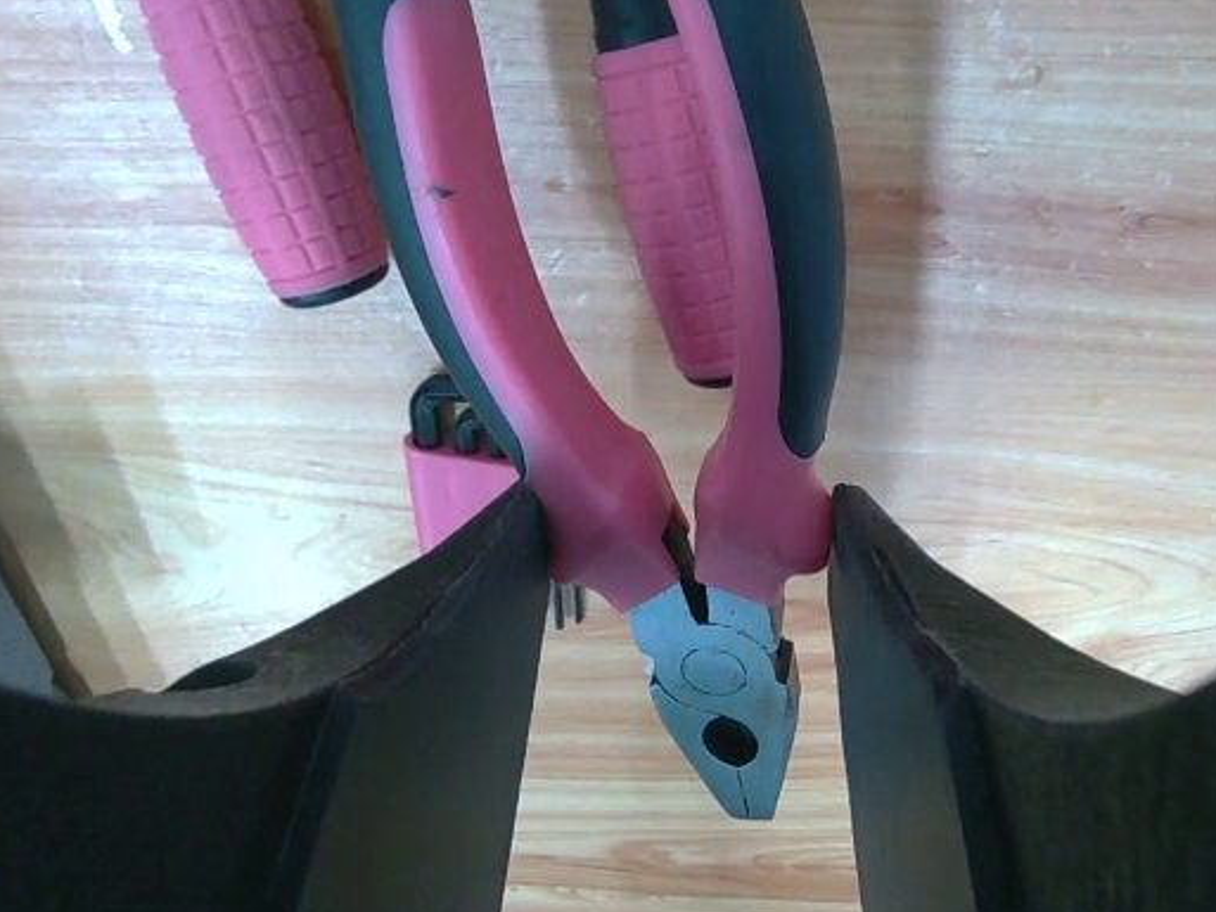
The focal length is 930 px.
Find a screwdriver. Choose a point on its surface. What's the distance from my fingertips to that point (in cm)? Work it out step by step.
Where the fingertips would meet: pixel (690, 509), depth ≈ 14.9 cm
Screwdriver: pixel (245, 67), depth ≈ 13.2 cm
Ahead = object depth - fingertip depth = 13.2 - 14.9 = -1.7 cm
Right of the fingertips ≈ -6.4 cm
Down from the fingertips ≈ -6.6 cm
Distance = √(ahead² + right² + down²) = √((-1.7)² + (-6.4)² + (-6.6)²) = 9.3 cm
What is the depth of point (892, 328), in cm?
16.9
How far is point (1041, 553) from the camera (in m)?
0.19
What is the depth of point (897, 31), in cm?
14.5
